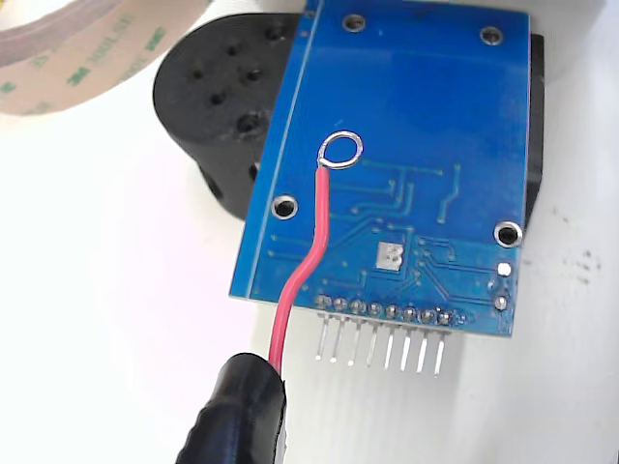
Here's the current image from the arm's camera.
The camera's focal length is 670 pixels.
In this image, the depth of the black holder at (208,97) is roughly 9.8in.
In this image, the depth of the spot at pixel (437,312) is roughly 7.8in.
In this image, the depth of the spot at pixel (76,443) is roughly 11.1in.
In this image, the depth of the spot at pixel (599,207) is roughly 11.1in.
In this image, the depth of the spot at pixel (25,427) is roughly 11.4in.
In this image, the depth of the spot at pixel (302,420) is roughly 10.6in.
